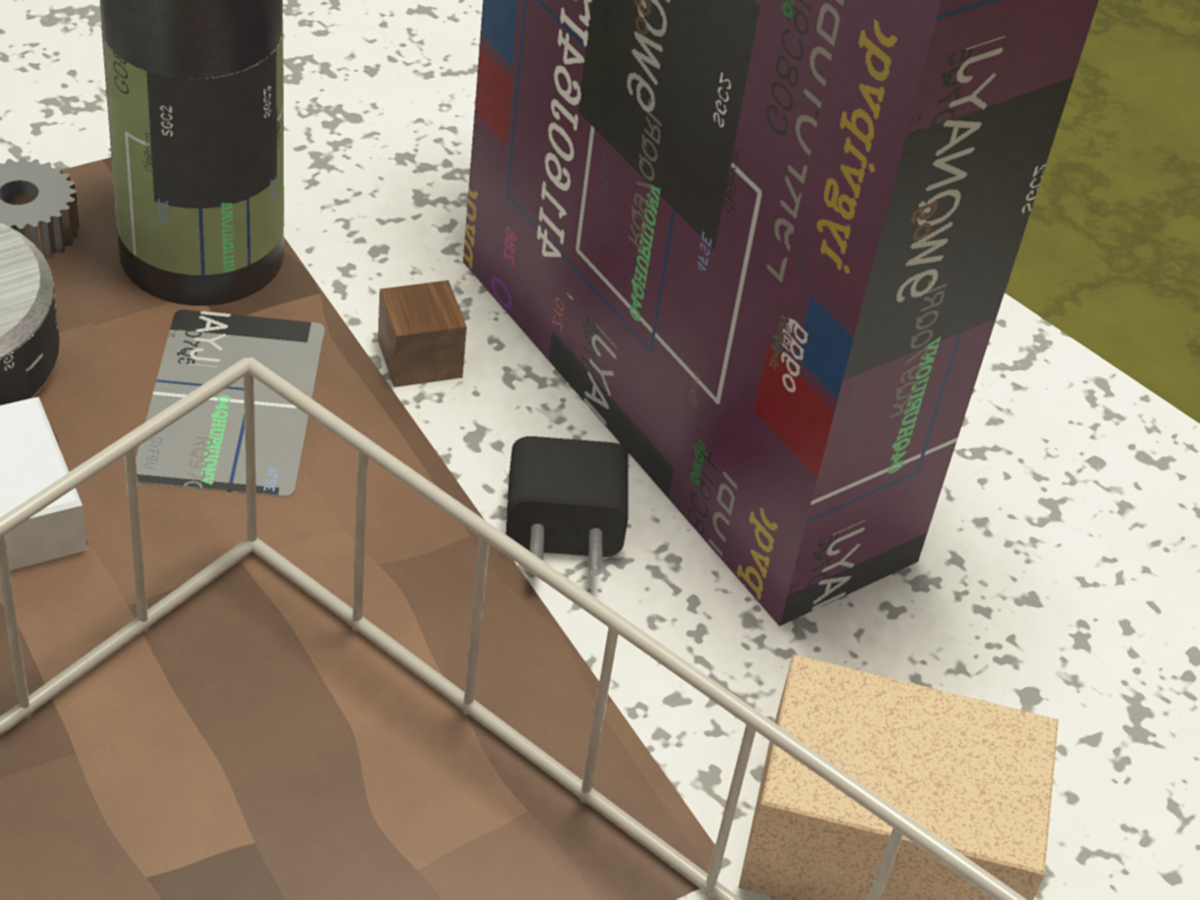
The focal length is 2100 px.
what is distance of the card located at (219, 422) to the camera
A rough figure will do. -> 72 cm
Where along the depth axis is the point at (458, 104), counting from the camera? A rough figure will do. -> 86 cm
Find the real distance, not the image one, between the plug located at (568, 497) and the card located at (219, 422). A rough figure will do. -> 13 cm
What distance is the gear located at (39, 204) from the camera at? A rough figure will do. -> 76 cm
